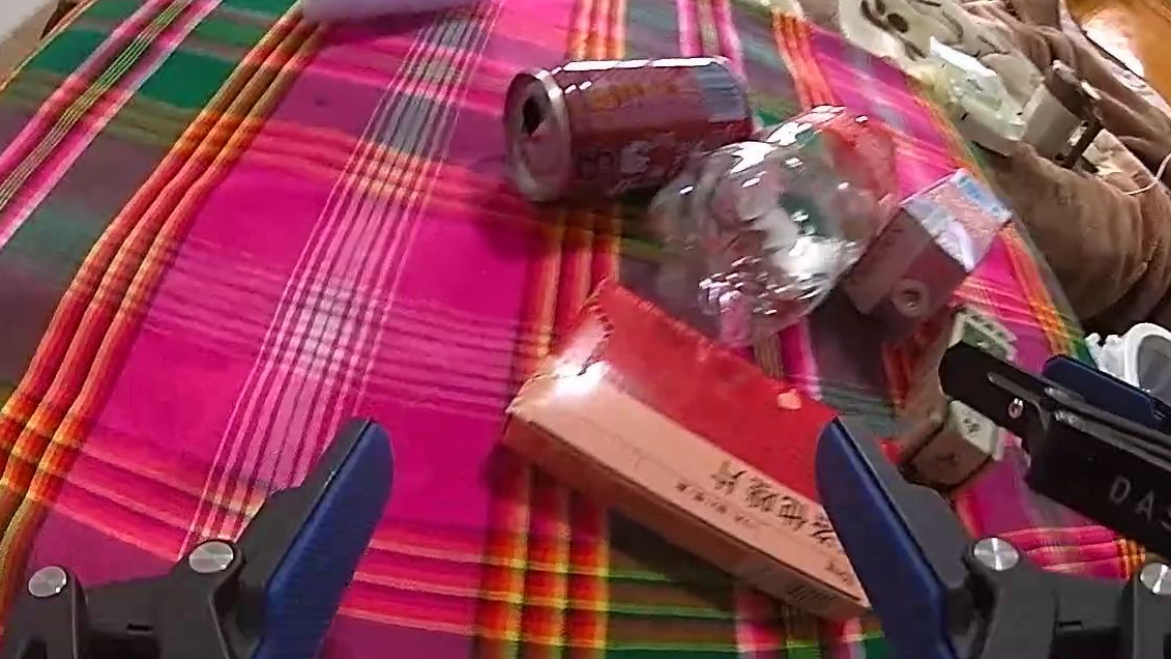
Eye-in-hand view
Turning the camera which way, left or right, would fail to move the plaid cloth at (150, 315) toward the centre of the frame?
right

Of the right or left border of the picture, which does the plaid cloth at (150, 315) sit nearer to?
left

